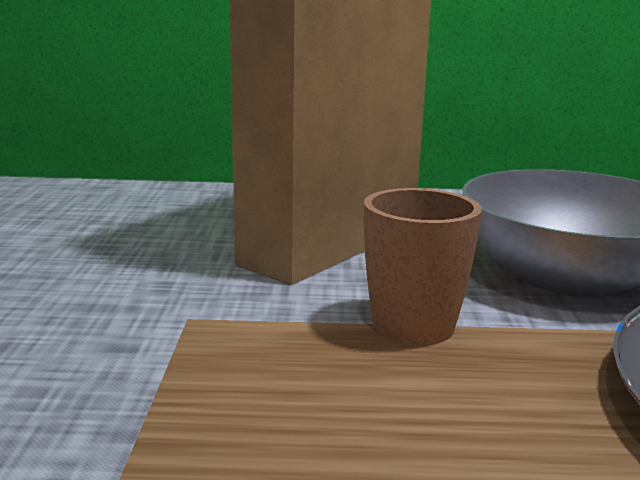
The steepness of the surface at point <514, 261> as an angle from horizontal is 51°.
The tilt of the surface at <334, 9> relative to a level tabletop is 90°.
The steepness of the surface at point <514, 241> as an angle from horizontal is 73°.
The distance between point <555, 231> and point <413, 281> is 8.8 cm.
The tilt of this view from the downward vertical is 70°.
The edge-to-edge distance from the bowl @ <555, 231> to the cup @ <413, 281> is 3.3 cm.
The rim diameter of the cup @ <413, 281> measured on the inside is 4.9 cm.
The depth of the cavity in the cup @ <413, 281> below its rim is 5.9 cm.
